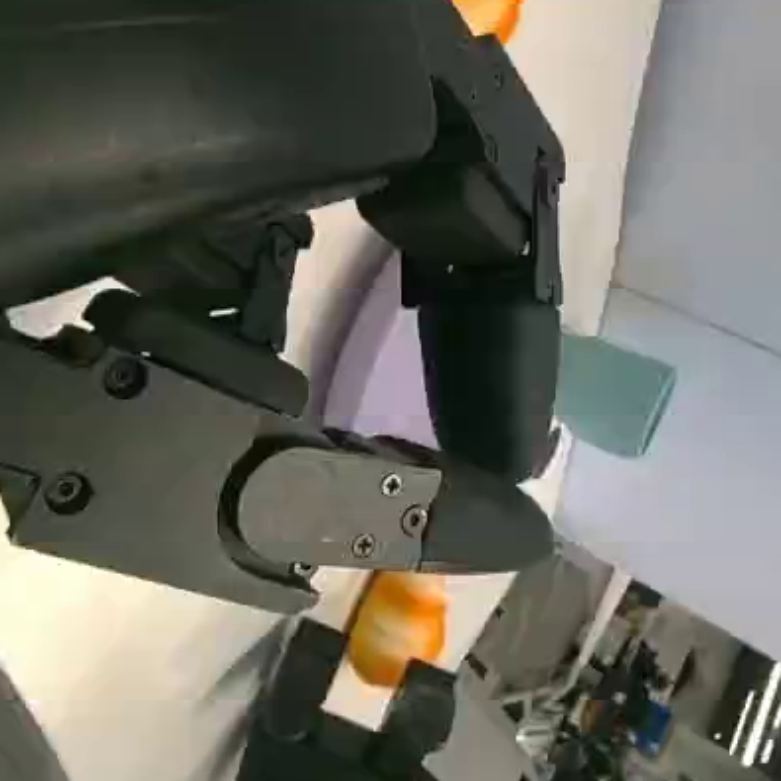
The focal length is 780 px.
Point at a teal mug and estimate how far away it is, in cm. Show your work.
Pixel: (617, 398)
Edge pixels: (587, 444), (623, 348)
Size in the image = sqrt((623 - 587)^2 + (444 - 348)^2) = 103 px
True size: about 7.9 cm
Distance from the camera = focal length * true size / size in the image = 780 * 7.9 / 103 = 59.8 cm
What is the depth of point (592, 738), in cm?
221.0
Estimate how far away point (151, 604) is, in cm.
28.9
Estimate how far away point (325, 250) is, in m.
0.291
